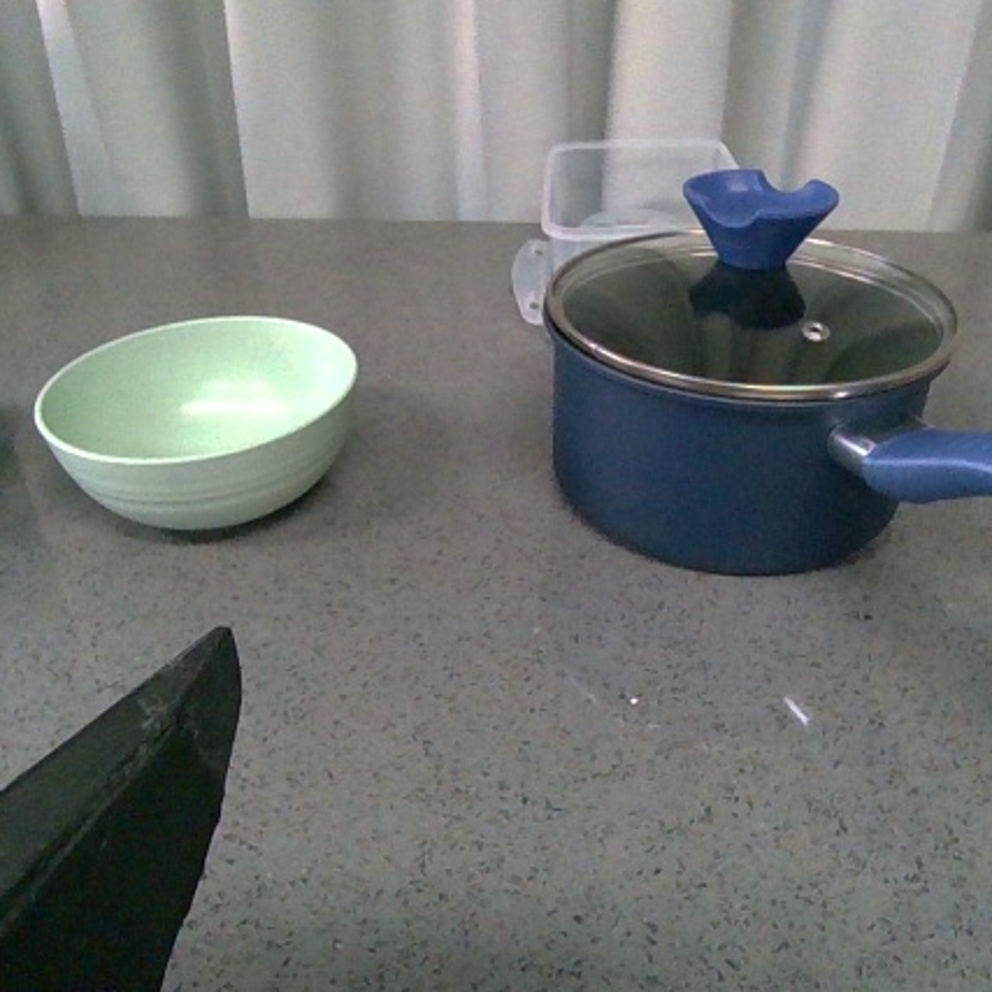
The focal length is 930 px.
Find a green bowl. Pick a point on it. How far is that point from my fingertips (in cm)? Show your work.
Where the fingertips would meet: at (600, 653), depth ≈ 10.0 cm
Green bowl: at (193, 423), depth ≈ 45.1 cm
Ahead = object depth - fingertip depth = 45.1 - 10.0 = 35.1 cm
Right of the fingertips ≈ -17.1 cm
Down from the fingertips ≈ -3.3 cm
Distance = √(ahead² + right² + down²) = √(35.1² + (-17.1)² + (-3.3)²) = 39.2 cm
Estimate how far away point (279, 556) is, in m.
0.39
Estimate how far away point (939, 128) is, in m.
0.70
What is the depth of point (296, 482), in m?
0.38
